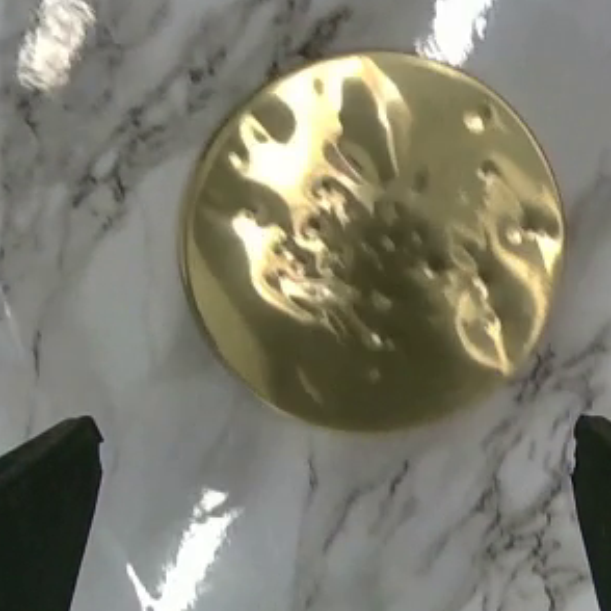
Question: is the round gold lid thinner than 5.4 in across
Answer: yes

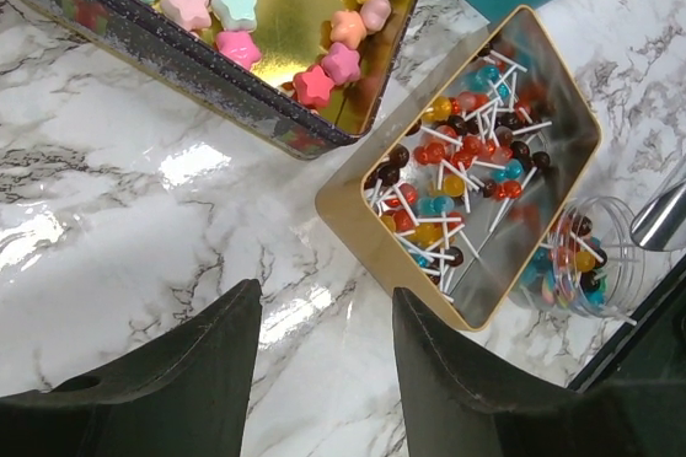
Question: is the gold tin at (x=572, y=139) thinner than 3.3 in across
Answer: no

